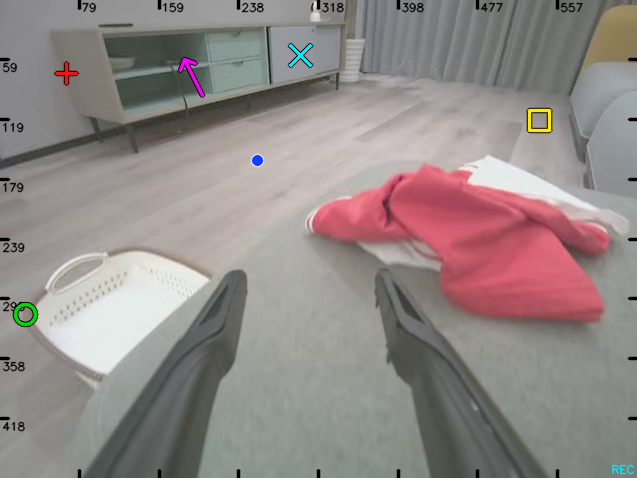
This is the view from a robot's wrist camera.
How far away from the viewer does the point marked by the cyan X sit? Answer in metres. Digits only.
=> 2.28
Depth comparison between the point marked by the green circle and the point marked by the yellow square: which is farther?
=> point marked by the yellow square
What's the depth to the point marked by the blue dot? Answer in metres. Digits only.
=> 1.46
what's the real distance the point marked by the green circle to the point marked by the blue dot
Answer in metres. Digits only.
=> 1.09
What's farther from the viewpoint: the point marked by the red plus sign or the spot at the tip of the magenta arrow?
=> spot at the tip of the magenta arrow
